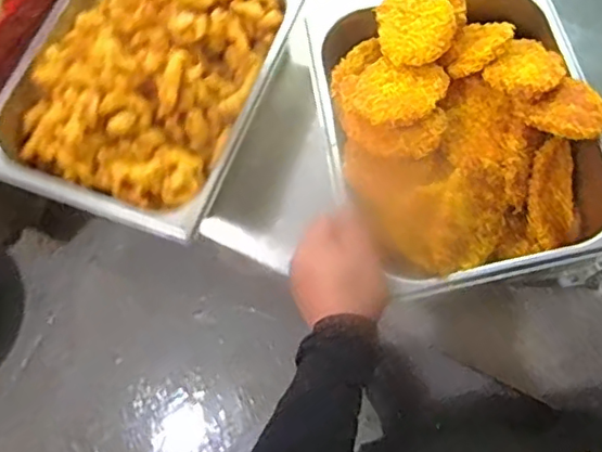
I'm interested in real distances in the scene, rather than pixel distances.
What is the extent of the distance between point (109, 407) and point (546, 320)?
1160 mm

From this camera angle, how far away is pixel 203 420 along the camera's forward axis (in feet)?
5.132

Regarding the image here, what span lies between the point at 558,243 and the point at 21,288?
136.0 centimetres

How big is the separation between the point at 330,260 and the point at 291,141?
0.306 m

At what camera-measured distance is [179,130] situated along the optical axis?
0.714 meters

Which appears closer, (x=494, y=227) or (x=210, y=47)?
(x=494, y=227)

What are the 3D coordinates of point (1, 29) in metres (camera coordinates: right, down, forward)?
(-0.353, -0.239, 0.802)

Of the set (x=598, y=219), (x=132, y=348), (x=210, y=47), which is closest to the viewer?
(x=598, y=219)

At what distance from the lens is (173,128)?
713 millimetres

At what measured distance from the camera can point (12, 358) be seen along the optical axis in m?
1.609

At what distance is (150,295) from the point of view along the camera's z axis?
159.2cm

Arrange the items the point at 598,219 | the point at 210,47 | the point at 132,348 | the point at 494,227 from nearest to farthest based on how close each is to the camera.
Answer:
1. the point at 494,227
2. the point at 598,219
3. the point at 210,47
4. the point at 132,348

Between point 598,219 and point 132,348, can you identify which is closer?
point 598,219

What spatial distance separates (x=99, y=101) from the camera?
678mm

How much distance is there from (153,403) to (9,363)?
336 millimetres

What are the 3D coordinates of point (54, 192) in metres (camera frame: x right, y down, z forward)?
(-0.242, -0.038, 0.687)

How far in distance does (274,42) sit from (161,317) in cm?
100.0

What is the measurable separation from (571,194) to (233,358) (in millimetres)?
1080

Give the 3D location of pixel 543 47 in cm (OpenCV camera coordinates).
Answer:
(25.2, -18.6, 62.1)

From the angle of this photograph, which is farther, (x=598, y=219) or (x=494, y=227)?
(x=598, y=219)

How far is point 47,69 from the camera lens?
0.693 meters

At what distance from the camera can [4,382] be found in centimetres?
159.3

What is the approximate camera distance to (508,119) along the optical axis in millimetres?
594
